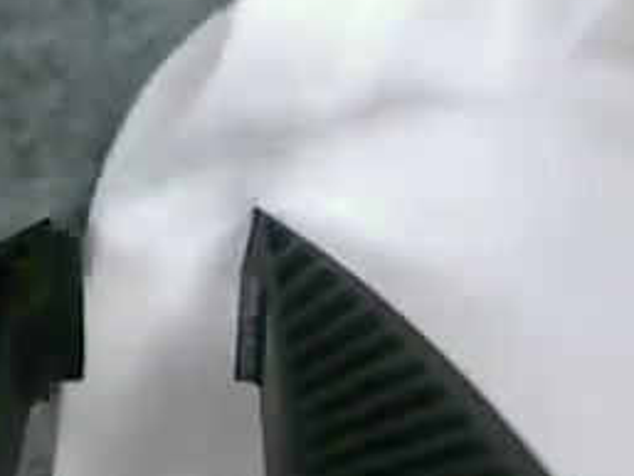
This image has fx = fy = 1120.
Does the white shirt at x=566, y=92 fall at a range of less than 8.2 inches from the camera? yep
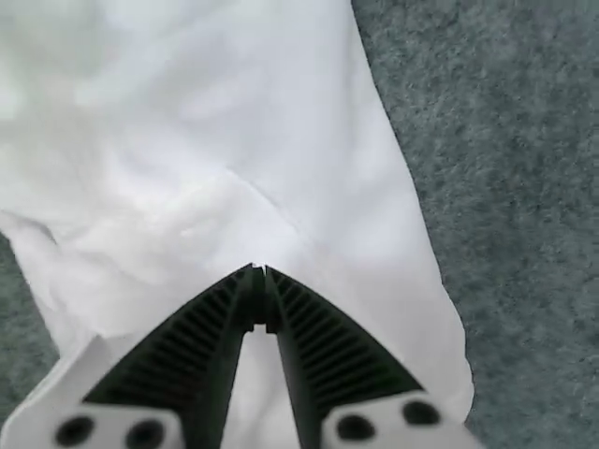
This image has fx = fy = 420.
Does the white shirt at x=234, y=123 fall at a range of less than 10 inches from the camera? yep
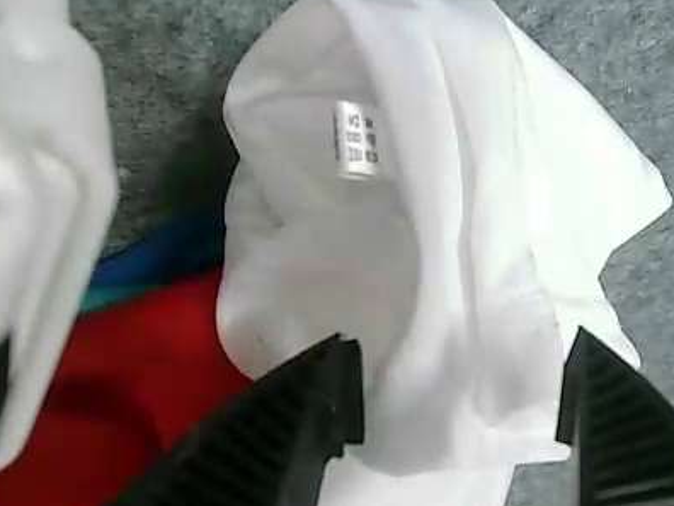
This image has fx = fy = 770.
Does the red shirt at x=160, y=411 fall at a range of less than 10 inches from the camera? yep
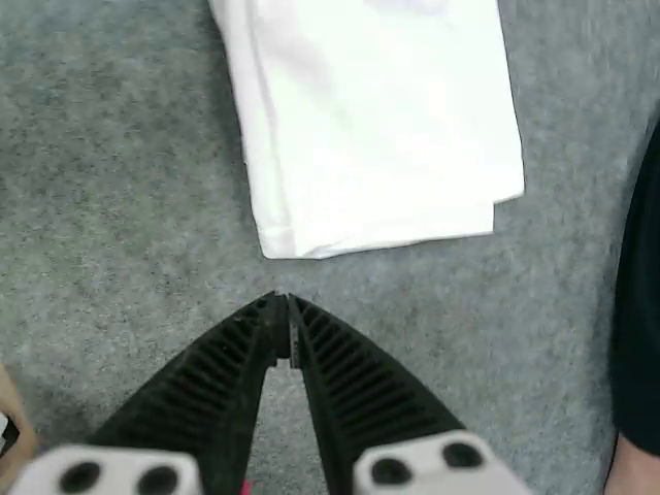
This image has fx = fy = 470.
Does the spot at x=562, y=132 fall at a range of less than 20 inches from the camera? yep
